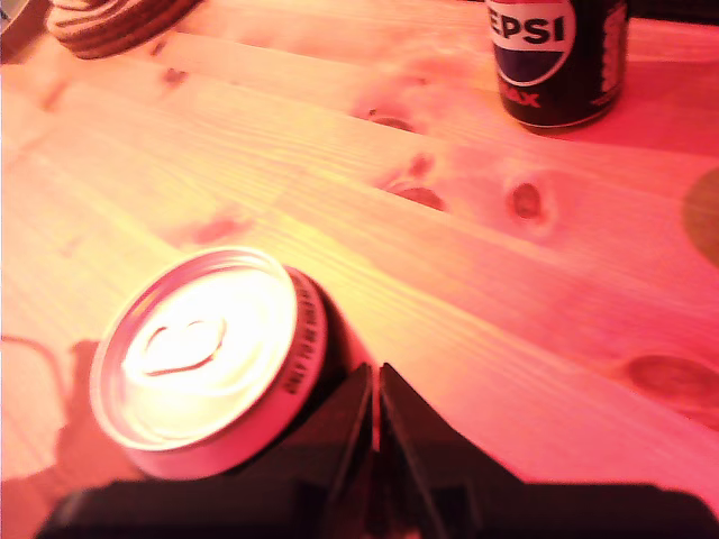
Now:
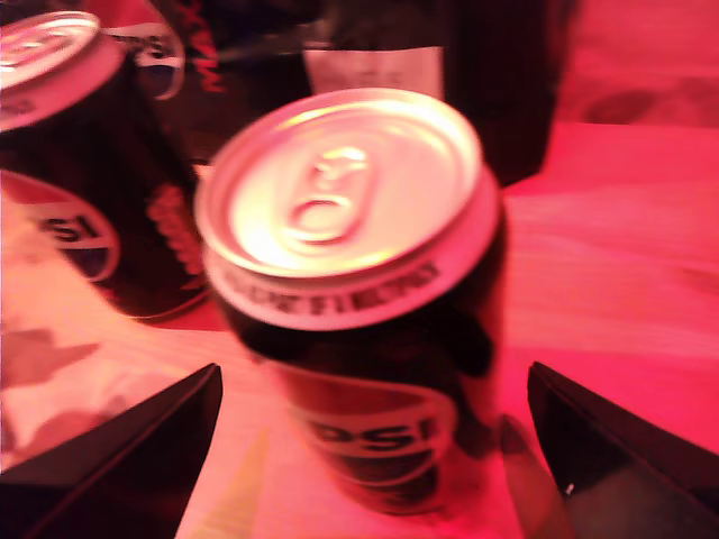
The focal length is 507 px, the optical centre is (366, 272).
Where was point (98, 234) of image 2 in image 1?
[563, 37]
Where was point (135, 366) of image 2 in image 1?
[537, 163]
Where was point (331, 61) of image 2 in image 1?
out of view
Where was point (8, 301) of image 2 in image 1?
[413, 108]
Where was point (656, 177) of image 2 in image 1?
out of view
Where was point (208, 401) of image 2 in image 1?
on the gripper
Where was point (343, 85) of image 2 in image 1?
out of view
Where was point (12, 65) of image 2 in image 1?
out of view
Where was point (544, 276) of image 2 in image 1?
out of view
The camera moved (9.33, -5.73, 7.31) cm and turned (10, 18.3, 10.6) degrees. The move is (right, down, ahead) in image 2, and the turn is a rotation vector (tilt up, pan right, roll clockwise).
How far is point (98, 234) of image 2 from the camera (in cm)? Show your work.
In image 1: (563, 37)
Lens distortion: small
Without the rotation = (563, 37) rotated by (-10, -18.3, -10.6) degrees = (353, 133)
Parallax in x = 353 - 98 = 255 px
Pixels from centre = 353 - 366 = -13 px
Depth = (focal length * move right - pixels from centre * move ahead) / parallax = (507 * 9.33 - (-13) * 7.31) / 255 = (4730.31 - (-95.03)) / 255 = 4825.34 / 255 = 18.9 cm
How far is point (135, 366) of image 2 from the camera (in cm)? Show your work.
In image 1: (537, 163)
Lens distortion: small
Without the rotation = (537, 163) rotated by (-10, -18.3, -10.6) degrees = (354, 243)
Parallax in x = 354 - 135 = 219 px
Pixels from centre = 354 - 366 = -12 px
Depth = (focal length * move right - pixels from centre * move ahead) / parallax = (507 * 9.33 - (-12) * 7.31) / 219 = (4730.31 - (-87.72)) / 219 = 4818.03 / 219 = 22.0 cm
